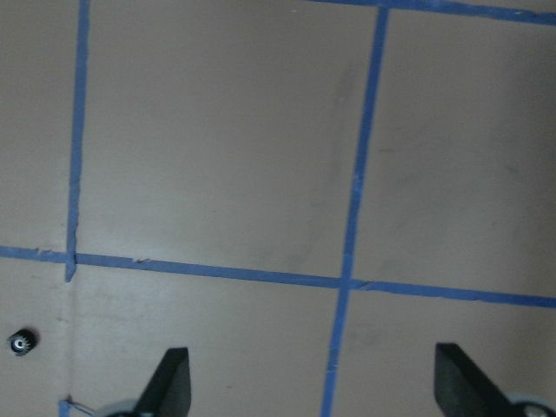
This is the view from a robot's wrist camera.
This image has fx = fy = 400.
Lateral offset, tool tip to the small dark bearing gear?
Maybe 10 in left.
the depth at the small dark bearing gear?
I'd estimate 14 in.
